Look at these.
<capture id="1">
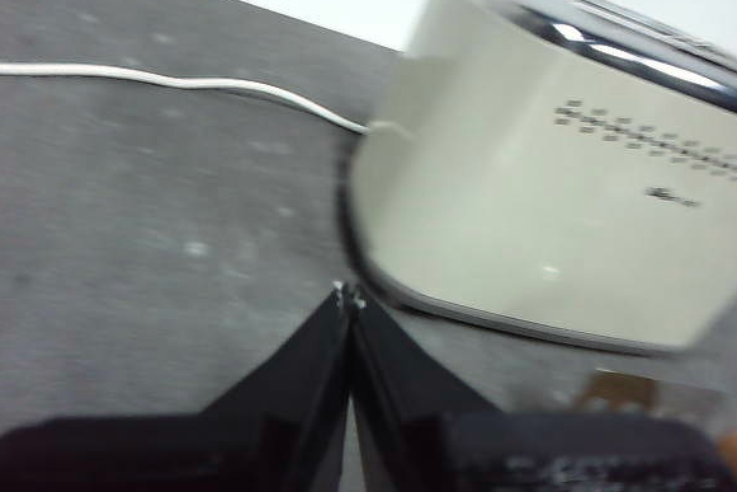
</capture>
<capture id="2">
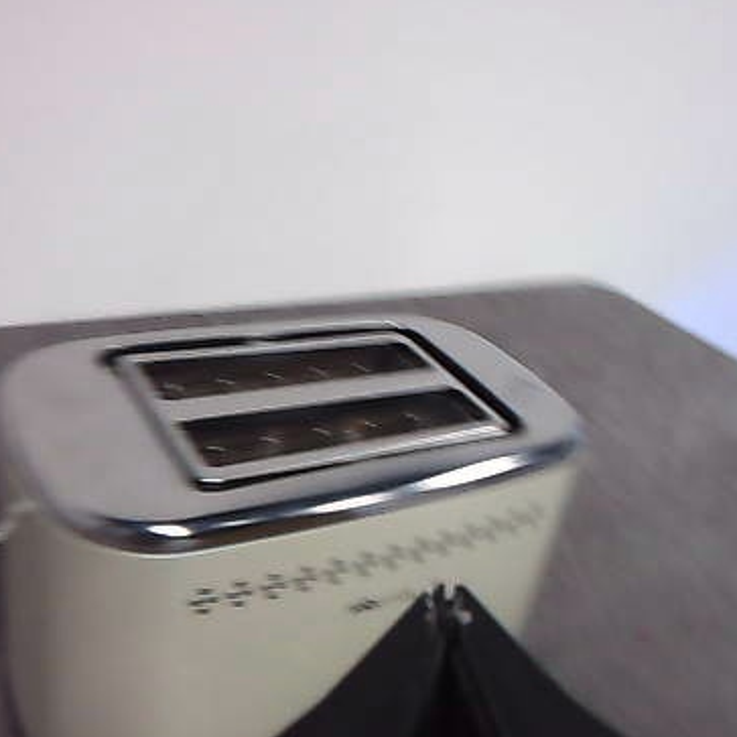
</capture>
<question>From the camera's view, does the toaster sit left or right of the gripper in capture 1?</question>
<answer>right</answer>
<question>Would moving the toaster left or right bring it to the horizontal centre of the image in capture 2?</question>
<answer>right</answer>
